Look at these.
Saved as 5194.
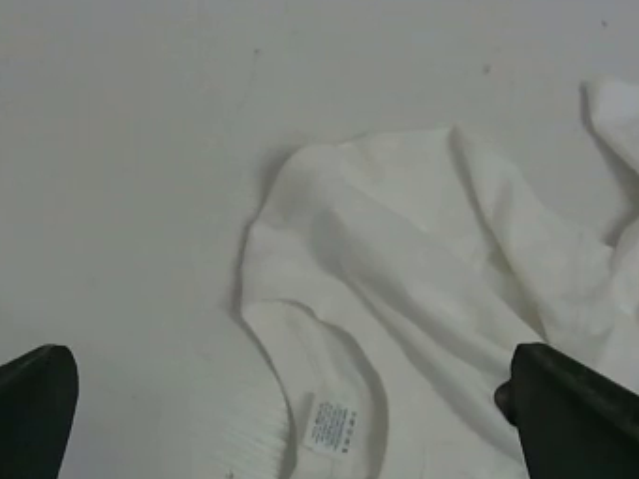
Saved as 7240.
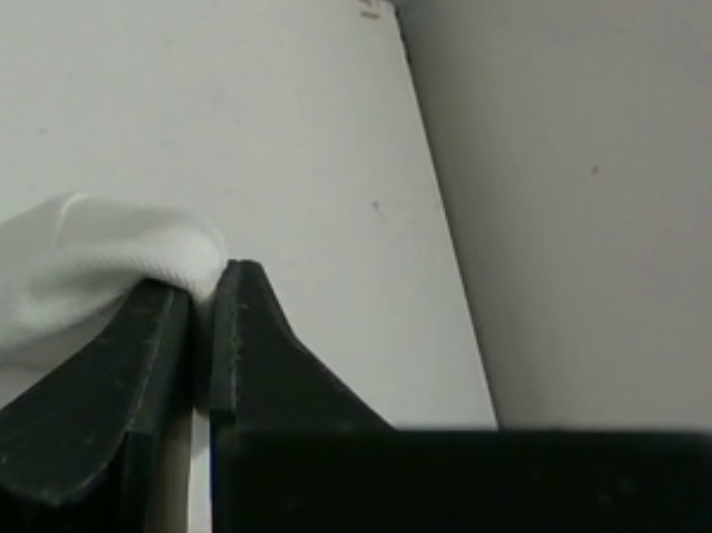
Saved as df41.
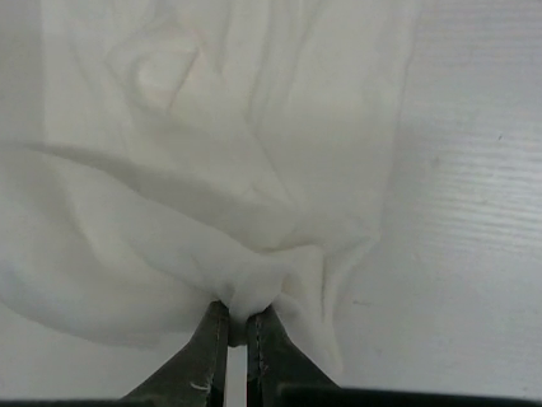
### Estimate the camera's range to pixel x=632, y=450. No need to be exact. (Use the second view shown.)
about 36 mm

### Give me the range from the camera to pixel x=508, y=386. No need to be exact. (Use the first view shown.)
about 394 mm

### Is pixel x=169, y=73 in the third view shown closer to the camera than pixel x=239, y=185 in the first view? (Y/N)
Y

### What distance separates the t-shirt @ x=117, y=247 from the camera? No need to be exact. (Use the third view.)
about 190 mm

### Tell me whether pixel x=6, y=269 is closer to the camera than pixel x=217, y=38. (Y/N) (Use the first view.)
Y

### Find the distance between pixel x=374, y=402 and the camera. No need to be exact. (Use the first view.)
about 381 mm

